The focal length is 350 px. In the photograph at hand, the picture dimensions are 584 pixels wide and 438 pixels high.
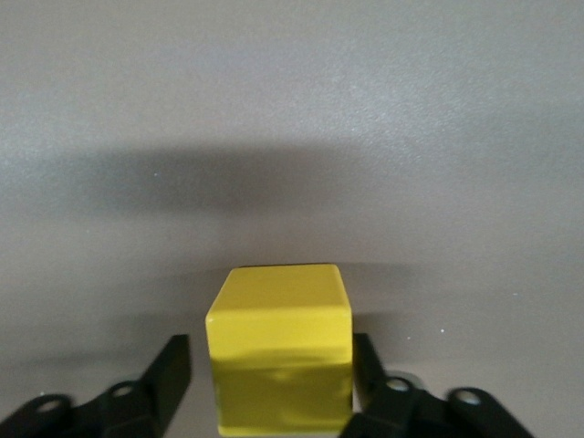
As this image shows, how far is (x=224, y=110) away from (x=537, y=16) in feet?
0.442

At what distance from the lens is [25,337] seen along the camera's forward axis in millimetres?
176

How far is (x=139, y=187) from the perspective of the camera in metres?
0.160

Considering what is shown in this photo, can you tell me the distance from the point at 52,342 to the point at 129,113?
0.122 m

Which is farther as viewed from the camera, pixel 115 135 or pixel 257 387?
pixel 115 135

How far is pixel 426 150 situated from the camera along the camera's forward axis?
0.154 metres

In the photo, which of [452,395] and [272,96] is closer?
[452,395]

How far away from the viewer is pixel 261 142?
0.509 feet

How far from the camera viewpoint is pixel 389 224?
0.161 m

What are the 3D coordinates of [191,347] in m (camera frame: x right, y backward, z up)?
(-0.052, -0.176, -0.063)

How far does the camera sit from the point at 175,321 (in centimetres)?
17.3

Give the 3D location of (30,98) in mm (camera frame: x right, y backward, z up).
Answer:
(-115, -153, 54)

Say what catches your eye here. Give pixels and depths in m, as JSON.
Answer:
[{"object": "glossy yellow block", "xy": [280, 347], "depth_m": 0.121}]

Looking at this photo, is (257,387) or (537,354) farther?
(537,354)

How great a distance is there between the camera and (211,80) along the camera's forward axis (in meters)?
0.150

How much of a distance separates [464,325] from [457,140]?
88 millimetres

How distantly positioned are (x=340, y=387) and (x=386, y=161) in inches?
3.69

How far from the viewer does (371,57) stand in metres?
0.147
